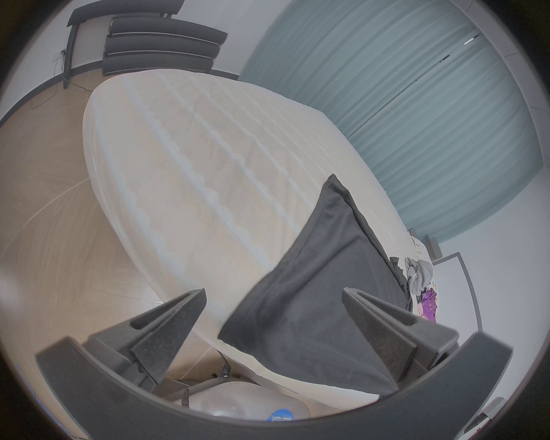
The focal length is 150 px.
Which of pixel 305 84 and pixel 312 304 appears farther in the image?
pixel 305 84

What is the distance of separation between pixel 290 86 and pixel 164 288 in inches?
78.97

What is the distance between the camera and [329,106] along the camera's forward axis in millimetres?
1257

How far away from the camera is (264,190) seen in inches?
8.55

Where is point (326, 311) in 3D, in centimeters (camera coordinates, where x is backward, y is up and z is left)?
(-17.7, -12.5, -7.1)

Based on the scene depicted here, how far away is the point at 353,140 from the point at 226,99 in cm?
149.3

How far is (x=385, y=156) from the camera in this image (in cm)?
121.6

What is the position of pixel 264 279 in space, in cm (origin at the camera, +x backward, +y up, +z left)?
(-15.7, -6.6, 1.1)

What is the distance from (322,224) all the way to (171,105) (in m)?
0.34

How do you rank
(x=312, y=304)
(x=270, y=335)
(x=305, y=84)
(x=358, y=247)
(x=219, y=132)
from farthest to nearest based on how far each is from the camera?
(x=305, y=84), (x=358, y=247), (x=219, y=132), (x=312, y=304), (x=270, y=335)

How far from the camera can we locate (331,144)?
60.9 cm

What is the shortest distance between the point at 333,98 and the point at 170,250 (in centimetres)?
180.1

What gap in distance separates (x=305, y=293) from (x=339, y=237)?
5.37 inches

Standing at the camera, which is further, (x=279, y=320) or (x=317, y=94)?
(x=317, y=94)

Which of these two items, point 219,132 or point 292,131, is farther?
point 292,131

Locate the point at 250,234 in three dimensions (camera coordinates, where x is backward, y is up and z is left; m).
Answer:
(-0.174, -0.017, 0.028)

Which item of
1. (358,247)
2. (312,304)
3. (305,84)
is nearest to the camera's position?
(312,304)

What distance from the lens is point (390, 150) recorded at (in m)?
1.16

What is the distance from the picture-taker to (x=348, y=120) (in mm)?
1236

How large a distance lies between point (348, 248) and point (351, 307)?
0.23 m

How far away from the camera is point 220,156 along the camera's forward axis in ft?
0.64

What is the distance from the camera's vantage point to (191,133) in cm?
18.2

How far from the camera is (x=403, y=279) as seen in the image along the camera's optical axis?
413 mm
